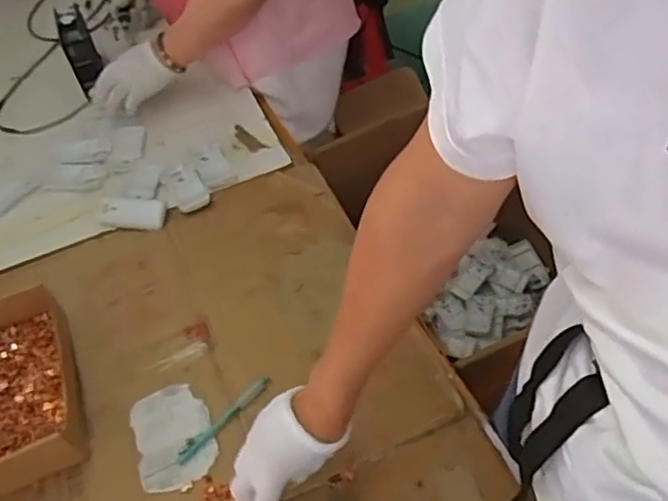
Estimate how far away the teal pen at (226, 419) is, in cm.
74.0
